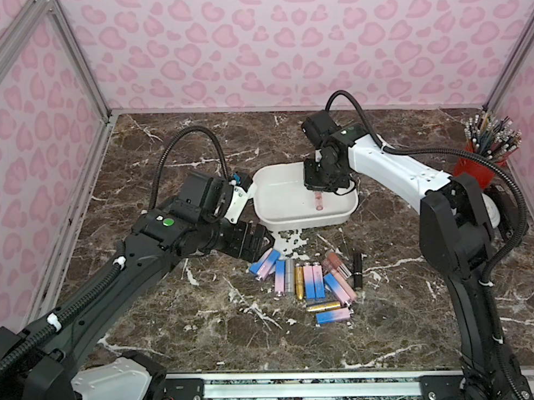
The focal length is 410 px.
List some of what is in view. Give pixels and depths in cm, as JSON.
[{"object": "gold lipstick lying flat", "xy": [329, 305], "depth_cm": 85.3}, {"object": "bundle of pencils", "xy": [495, 139], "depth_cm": 92.3}, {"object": "pink blue lipstick bottom", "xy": [341, 314], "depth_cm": 84.0}, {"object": "pink blue lipstick", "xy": [314, 287], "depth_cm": 87.6}, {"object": "gold glitter lipstick", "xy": [299, 268], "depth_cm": 90.9}]
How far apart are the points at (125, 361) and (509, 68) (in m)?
1.163
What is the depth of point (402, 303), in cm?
86.6
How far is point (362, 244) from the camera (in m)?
0.956
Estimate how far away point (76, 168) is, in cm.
114.8
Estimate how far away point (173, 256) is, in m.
0.566
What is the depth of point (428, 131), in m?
1.188
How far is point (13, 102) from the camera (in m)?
0.881
